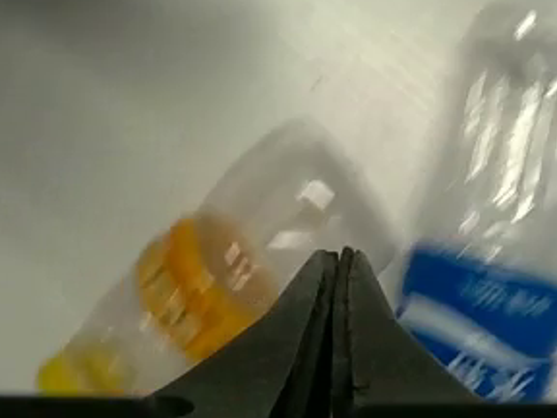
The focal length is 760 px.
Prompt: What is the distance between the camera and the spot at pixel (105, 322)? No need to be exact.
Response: Roughly 334 millimeters from the viewpoint.

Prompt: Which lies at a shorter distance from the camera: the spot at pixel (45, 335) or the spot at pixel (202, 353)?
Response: The spot at pixel (202, 353) is closest.

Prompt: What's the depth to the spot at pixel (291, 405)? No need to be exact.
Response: Estimated at 78 millimeters.

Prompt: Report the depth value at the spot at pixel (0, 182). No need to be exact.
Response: 341 millimeters or so.

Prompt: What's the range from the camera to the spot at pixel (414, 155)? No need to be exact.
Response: 318 millimeters, roughly.

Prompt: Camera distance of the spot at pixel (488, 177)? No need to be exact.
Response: It's about 313 millimeters away.

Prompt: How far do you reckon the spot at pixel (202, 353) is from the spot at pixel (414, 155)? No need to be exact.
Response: 119 millimeters or so.

